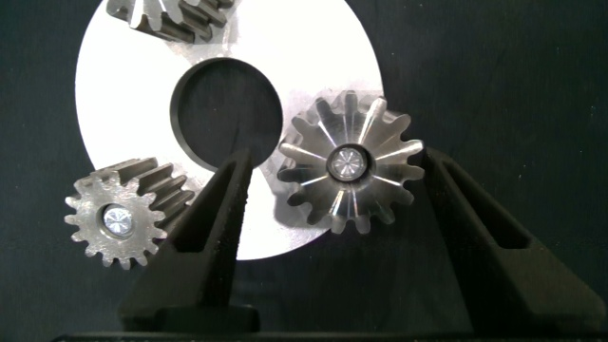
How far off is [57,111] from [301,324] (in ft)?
0.531

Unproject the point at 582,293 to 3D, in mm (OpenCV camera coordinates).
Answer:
(59, 26, 66)

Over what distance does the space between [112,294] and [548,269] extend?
0.645ft

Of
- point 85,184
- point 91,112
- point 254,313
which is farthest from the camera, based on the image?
point 91,112

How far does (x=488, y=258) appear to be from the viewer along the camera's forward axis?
76 millimetres

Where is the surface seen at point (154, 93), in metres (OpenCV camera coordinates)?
(-0.067, -0.034, 0.133)

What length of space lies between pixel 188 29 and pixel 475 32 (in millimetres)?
115

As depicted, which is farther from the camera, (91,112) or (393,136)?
(91,112)

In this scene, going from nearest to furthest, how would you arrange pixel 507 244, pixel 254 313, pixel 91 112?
pixel 254 313 → pixel 507 244 → pixel 91 112

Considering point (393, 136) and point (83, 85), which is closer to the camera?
point (393, 136)

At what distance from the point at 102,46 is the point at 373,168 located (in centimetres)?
12.3

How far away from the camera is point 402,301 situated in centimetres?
15.7

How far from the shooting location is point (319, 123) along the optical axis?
104 millimetres

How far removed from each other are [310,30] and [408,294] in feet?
0.438

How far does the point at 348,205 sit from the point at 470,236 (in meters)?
0.038

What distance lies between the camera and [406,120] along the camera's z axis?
0.102 meters

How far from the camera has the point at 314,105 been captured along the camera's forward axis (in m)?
0.105

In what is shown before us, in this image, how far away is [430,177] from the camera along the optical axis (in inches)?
4.56

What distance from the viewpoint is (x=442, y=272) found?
0.152m

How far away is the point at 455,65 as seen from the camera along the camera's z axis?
129mm

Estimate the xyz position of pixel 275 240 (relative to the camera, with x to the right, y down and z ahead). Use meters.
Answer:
(-0.016, 0.033, 0.147)

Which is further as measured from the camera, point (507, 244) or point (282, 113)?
point (282, 113)

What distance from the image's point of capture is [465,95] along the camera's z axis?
0.131m
